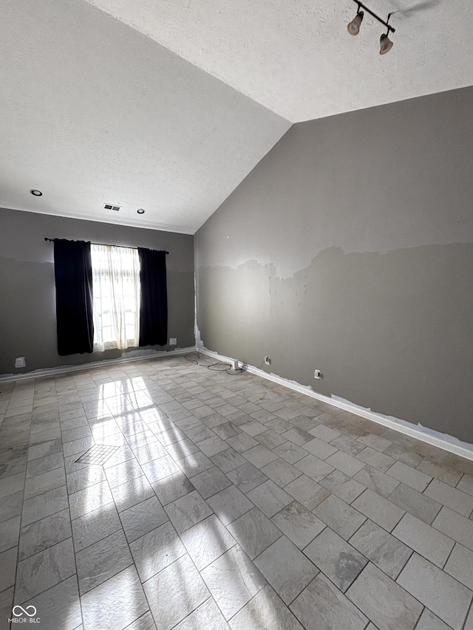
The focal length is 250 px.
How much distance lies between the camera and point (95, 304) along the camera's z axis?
4.32 metres

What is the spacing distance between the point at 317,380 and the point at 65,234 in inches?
171

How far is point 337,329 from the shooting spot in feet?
9.04

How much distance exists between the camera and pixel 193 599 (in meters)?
1.07

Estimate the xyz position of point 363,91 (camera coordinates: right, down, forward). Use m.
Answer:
(1.08, -1.91, 2.15)

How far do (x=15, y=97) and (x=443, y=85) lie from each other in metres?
3.49

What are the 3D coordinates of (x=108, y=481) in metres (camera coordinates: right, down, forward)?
(-0.89, 1.16, 1.76)

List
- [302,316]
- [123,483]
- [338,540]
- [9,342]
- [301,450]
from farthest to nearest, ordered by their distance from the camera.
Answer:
[9,342]
[302,316]
[301,450]
[123,483]
[338,540]

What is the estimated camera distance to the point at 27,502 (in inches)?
62.6

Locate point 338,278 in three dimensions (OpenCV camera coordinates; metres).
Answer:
(1.09, -0.39, 2.70)

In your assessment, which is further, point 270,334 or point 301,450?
point 270,334

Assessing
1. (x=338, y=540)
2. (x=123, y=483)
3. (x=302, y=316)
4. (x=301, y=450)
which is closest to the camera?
(x=338, y=540)

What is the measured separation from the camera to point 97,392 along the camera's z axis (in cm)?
331

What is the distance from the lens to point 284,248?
3.27m

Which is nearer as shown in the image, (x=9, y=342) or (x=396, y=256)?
(x=396, y=256)

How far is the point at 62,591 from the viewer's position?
1100mm

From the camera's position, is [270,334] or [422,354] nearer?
[422,354]

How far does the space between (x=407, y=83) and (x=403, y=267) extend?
55.5 inches

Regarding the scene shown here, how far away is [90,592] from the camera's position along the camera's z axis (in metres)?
1.09

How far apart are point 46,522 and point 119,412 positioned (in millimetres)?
1341

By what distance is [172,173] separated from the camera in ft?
11.3

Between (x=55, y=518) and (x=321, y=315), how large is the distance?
2.75 m

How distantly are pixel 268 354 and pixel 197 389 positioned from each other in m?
1.11
